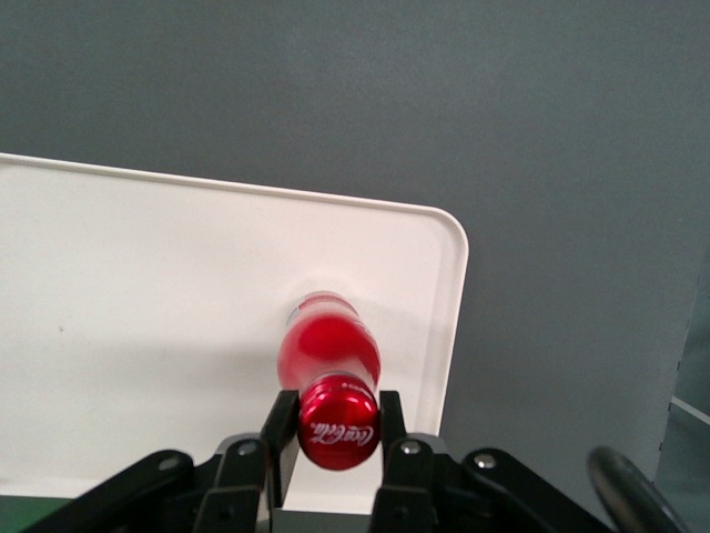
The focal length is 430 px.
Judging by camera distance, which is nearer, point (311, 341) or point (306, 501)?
point (311, 341)

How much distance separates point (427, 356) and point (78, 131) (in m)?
0.317

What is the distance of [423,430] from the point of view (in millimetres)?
368

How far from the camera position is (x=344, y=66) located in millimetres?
317

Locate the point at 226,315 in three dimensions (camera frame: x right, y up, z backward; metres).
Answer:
(-0.105, -0.038, -0.337)

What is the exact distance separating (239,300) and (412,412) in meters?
0.173

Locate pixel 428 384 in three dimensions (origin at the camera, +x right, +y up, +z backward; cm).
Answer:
(5.8, -9.9, -36.1)

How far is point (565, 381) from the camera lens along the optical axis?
1.226ft

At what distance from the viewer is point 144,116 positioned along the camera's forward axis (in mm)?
309

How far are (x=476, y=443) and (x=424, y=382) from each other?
0.077 m

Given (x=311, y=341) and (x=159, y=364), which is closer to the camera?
(x=311, y=341)

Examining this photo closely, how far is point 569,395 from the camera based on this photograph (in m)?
0.376

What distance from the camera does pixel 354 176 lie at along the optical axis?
1.083 feet

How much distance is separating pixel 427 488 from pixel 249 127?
11.38 inches

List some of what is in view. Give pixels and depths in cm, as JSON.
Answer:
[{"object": "tray", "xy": [133, 290], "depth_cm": 32.8}, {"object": "bottle", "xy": [330, 354], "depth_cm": 19.3}]

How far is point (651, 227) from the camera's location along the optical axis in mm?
360

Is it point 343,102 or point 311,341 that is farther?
point 343,102

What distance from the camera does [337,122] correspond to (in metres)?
0.323
